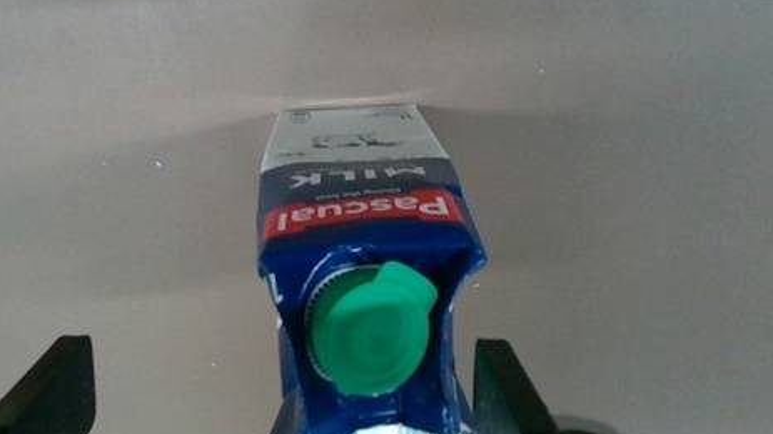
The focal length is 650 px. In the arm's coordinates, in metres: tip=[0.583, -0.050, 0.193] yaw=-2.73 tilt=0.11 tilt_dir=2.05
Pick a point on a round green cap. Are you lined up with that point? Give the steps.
Round green cap: at (368, 331)
Going straight down, the gripper lands at: (284, 363)
Error right in the image: about 0.022 m
Error up in the image: about 0.012 m
Image right, in the arm's axes = (cos(yaw), sin(yaw)) = (cos(-2.73), sin(-2.73)) = (-0.916, -0.400)
Image up, in the arm's axes = (-sin(yaw), cos(yaw)) = (0.400, -0.916)
Move = error right * image right + error up * image up = 0.022 * (-0.916, -0.400) + 0.012 * (0.400, -0.916) = (-0.015, -0.020) m
Goal = tip + move = (0.583, -0.050) + (-0.015, -0.020) = (0.568, -0.070) m
Distance to move = sqrt((-0.015)^2 + (-0.020)^2) = 0.025 m
Lined up (within 0.02 m)? 0.025 >= 0.02, so no
